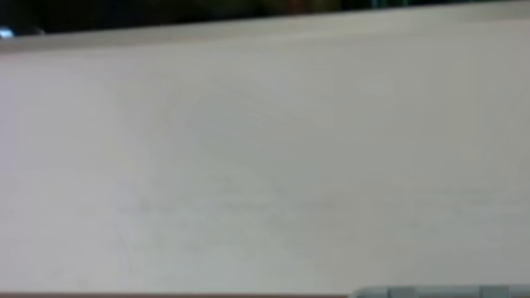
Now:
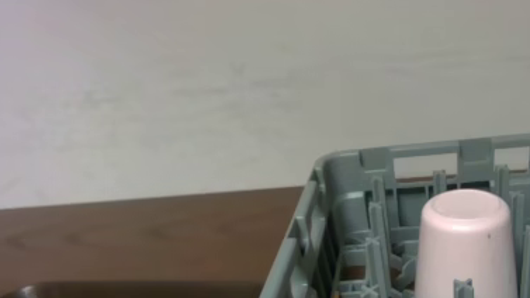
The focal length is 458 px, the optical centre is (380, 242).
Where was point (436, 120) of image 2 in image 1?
[458, 247]
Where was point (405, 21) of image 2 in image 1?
[435, 163]
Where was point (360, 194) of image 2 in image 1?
out of view
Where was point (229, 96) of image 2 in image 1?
[270, 213]
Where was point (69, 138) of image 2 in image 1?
[120, 237]
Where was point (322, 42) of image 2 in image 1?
[359, 175]
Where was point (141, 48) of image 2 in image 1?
[197, 167]
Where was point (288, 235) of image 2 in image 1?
out of view
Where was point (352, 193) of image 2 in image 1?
out of view
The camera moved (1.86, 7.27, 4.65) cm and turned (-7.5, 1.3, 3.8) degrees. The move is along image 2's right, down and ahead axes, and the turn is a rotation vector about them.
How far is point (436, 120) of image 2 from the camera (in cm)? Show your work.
Same point in image 1: (458, 247)
Lens distortion: small
With the camera's turn undone = (458, 247) rotated by (7.5, -1.3, -3.8) degrees = (446, 182)
Parallax in y = 182 - 120 = 62 px
Pixels from centre = 182 - 242 = -60 px
Depth = (focal length × move down - pixels from centre × move ahead) / parallax = (458 × 7.27 - (-60) × 4.65) / 62 = (3329.66 - (-279)) / 62 = 3608.66 / 62 = 58.2 cm
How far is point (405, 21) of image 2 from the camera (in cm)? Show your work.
Same point in image 1: (435, 163)
Lens distortion: small
With the camera's turn undone = (435, 163) rotated by (7.5, -1.3, -3.8) degrees = (419, 96)
Parallax in y = 96 - 21 = 75 px
Pixels from centre = 96 - 242 = -146 px
Depth = (focal length × move down - pixels from centre × move ahead) / parallax = (458 × 7.27 - (-146) × 4.65) / 75 = (3329.66 - (-678.9)) / 75 = 4008.56 / 75 = 53.4 cm
